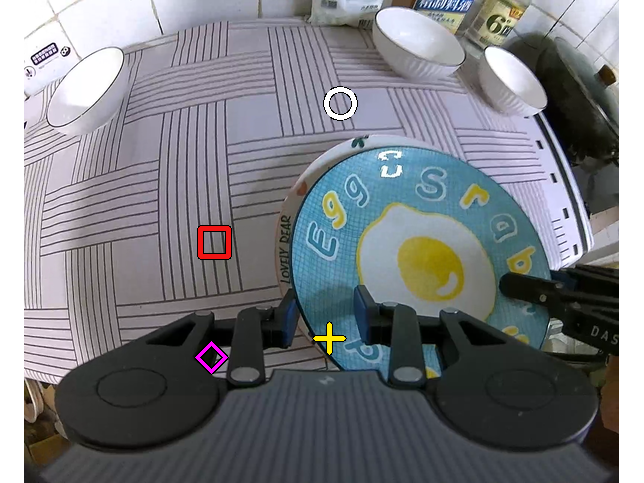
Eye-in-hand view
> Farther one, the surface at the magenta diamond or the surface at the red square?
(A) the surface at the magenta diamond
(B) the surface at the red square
(B)
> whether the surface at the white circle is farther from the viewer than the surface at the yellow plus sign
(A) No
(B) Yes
(B)
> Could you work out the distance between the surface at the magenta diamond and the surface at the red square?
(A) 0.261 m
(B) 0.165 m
(B)
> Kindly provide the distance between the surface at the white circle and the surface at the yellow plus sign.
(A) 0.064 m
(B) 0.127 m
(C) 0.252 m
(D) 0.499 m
(C)
